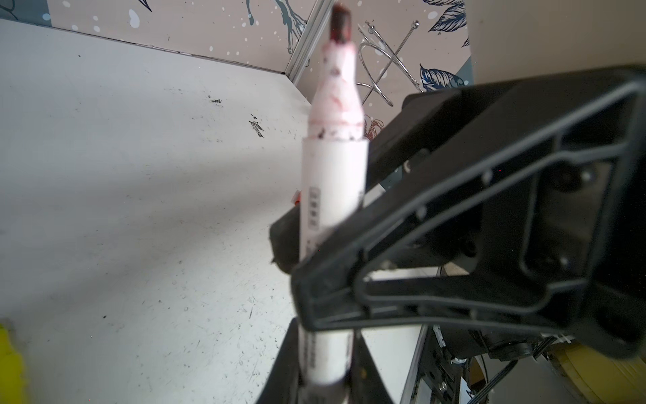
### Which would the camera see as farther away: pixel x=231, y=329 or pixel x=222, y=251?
Pixel x=222, y=251.

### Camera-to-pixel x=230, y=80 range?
Estimated at 54.2cm.

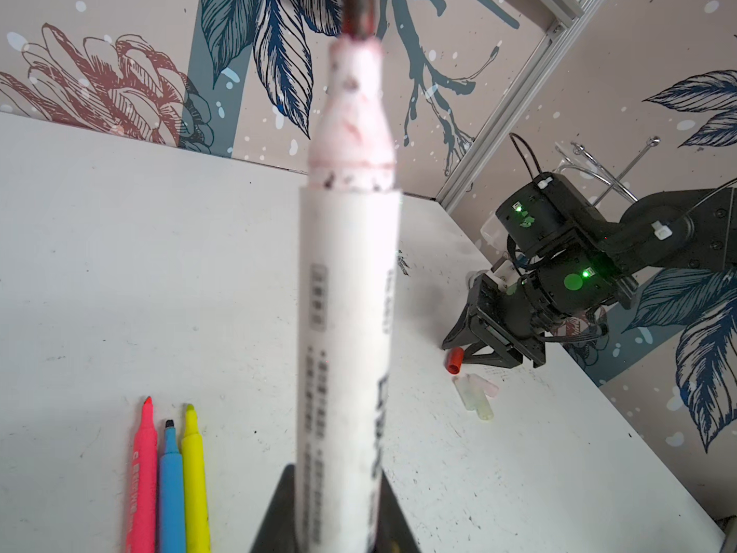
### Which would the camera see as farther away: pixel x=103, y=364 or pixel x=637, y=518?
Pixel x=637, y=518.

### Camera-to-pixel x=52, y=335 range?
Estimated at 24.7cm.

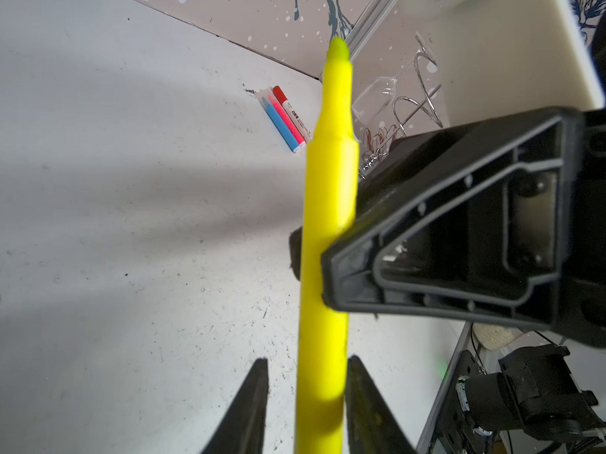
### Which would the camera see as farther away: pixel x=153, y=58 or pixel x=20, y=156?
Pixel x=153, y=58.

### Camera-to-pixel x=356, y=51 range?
Estimated at 73.4cm.

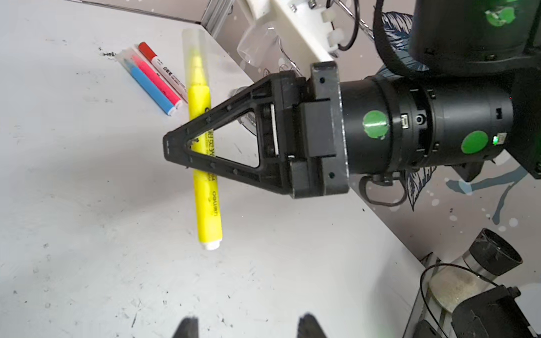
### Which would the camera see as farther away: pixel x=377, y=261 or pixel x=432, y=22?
Pixel x=377, y=261.

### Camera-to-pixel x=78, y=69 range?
Estimated at 44.2cm.

